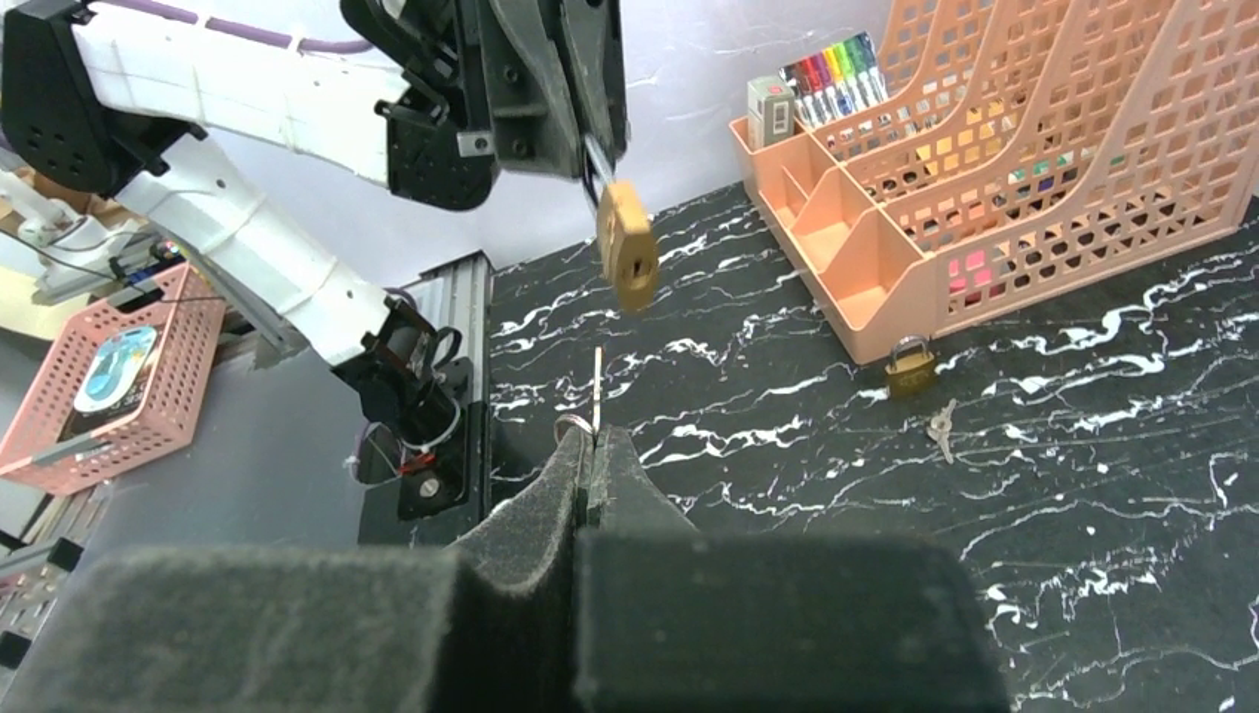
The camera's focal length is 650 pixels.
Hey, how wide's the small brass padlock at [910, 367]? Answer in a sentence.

The real-world width of the small brass padlock at [910, 367] is close to 1.4 inches.

